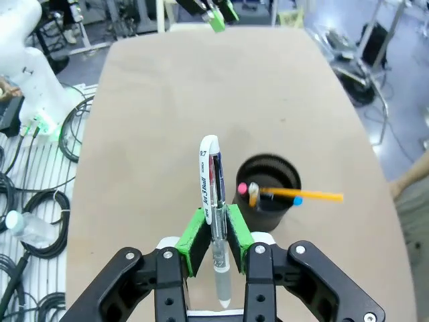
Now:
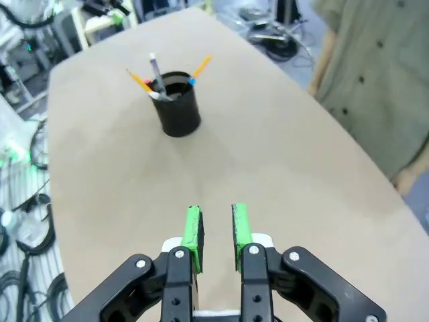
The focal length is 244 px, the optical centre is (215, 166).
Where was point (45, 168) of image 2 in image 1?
[74, 160]
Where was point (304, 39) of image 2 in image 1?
[383, 89]
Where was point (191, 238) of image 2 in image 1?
on the gripper
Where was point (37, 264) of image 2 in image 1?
[36, 266]
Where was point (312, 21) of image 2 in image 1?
[394, 71]
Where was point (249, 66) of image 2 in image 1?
[352, 149]
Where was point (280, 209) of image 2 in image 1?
out of view
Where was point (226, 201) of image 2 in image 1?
out of view
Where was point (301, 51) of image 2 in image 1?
[376, 102]
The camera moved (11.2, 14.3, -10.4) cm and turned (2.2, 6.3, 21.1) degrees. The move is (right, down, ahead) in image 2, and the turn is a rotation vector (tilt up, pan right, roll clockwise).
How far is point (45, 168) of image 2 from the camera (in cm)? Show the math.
Match in image 1: (74, 160)
Lens distortion: too large to triangulate
Depth ≈ 62.8 cm
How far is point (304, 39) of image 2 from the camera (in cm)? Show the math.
Match in image 1: (383, 89)
Lens distortion: too large to triangulate
Depth ≈ 209.1 cm
